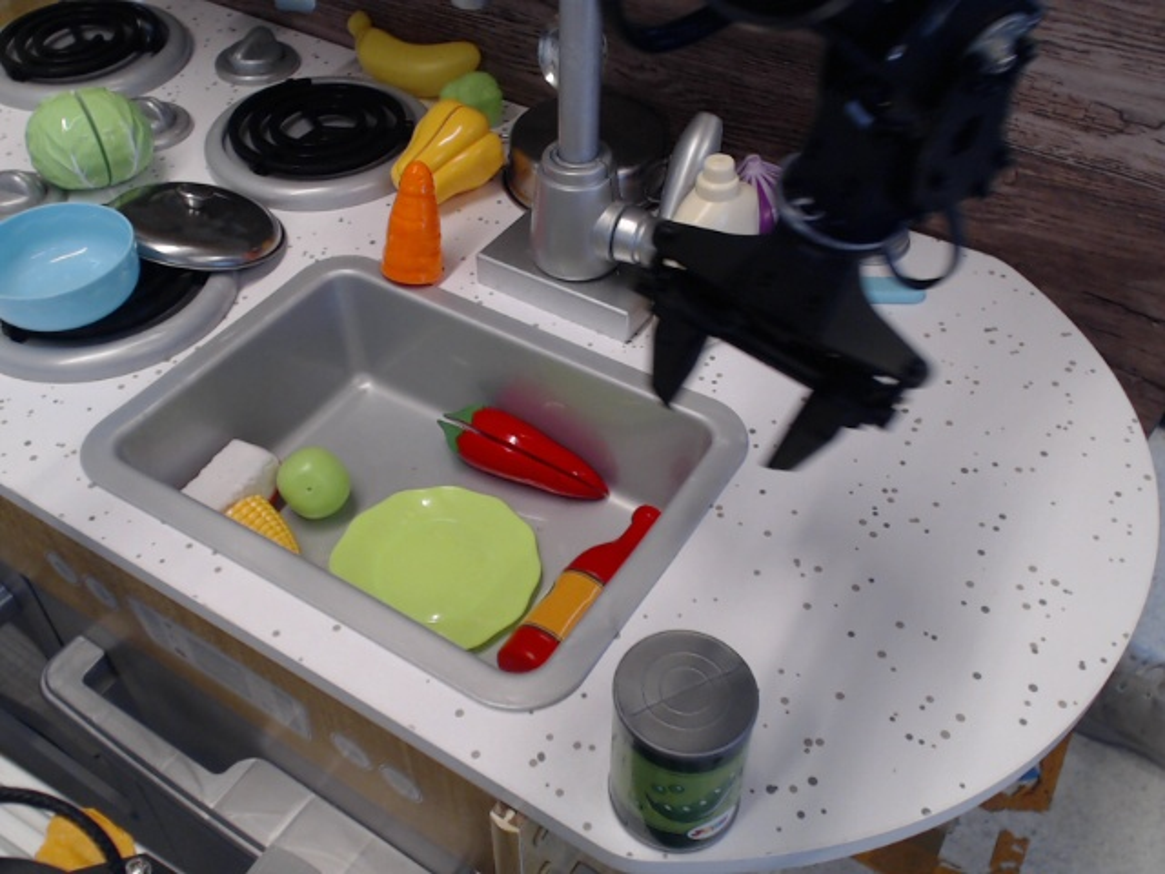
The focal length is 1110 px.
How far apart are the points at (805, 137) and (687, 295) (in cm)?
7.9
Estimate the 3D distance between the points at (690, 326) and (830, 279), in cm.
5.8
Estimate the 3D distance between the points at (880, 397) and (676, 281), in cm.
8.0
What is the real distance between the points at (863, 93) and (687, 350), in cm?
11.9
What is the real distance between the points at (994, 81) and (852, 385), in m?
0.117
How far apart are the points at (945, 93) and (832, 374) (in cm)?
12.3
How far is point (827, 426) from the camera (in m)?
0.378
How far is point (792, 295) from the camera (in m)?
0.350
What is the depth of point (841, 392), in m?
0.368
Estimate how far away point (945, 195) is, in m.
0.317
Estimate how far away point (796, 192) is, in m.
0.328
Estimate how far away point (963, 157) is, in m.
0.304
